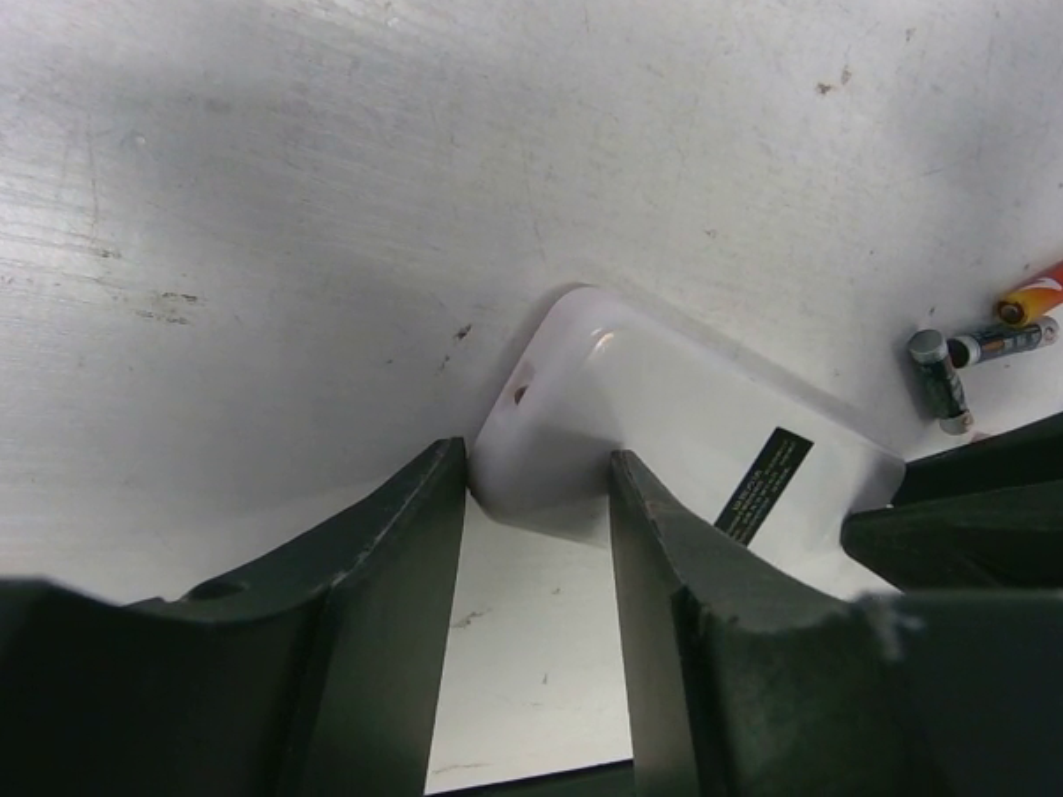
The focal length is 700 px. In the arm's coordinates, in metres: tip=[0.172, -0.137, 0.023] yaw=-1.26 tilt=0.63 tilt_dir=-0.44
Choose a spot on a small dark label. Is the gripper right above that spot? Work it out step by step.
Small dark label: pixel (765, 482)
Going straight down, the gripper lands at: (535, 461)
Gap right in the picture ~ 0.061 m
Gap up in the picture ~ -0.019 m
Picture right, in the arm's axes = (cos(yaw), sin(yaw)) = (cos(-1.26), sin(-1.26)) = (0.306, -0.952)
Picture up, in the arm's axes = (-sin(yaw), cos(yaw)) = (0.952, 0.306)
Move = gap right * picture right + gap up * picture up = 0.061 * (0.306, -0.952) + (-0.019) * (0.952, 0.306) = (0.001, -0.064) m
Goal = tip + move = (0.172, -0.137) + (0.001, -0.064) = (0.173, -0.201) m
Length of the move = sqrt(0.001**2 + (-0.064)**2) = 0.064 m
Lined up (within 0.02 m)? 0.064 >= 0.02, so no
